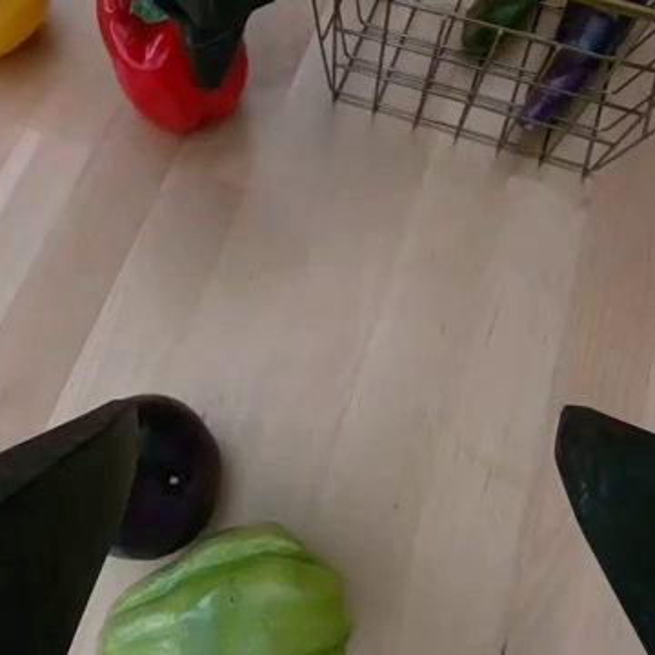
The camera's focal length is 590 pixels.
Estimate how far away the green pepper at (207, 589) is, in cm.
23.3
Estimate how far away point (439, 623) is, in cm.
26.1
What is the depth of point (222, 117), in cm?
34.7
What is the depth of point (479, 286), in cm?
31.1
